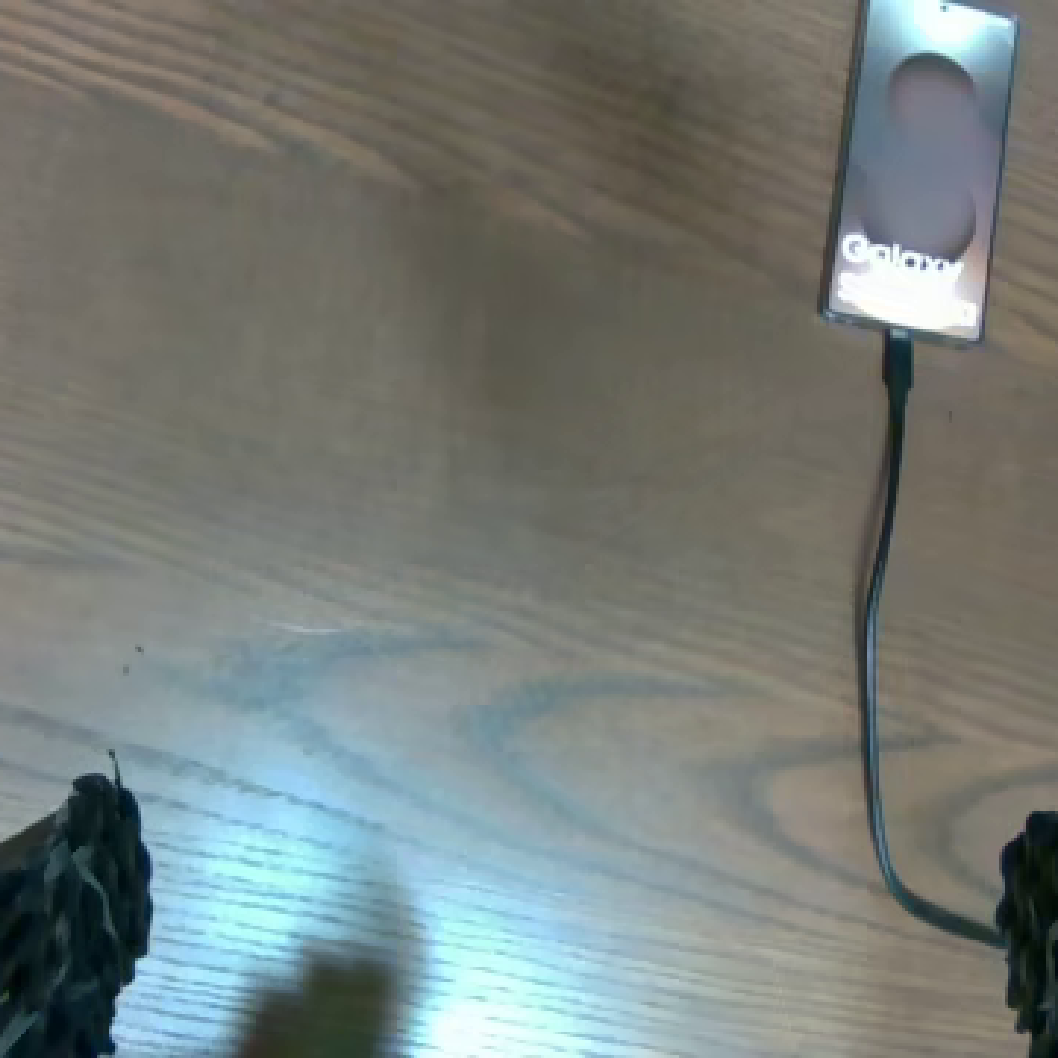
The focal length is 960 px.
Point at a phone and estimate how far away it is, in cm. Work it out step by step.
Position in the image: (933, 69)
Edge pixels: (841, 157), (999, 177)
Size in pixels = √((999 - 841)² + (177 - 157)²) = 159 px
True size ≈ 7.6 cm
Depth = focal length · true size / size in pixels = 960 · 7.6 / 159 = 45.9 cm
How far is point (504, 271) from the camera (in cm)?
40.9
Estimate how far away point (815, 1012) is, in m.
0.411
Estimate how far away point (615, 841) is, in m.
0.402
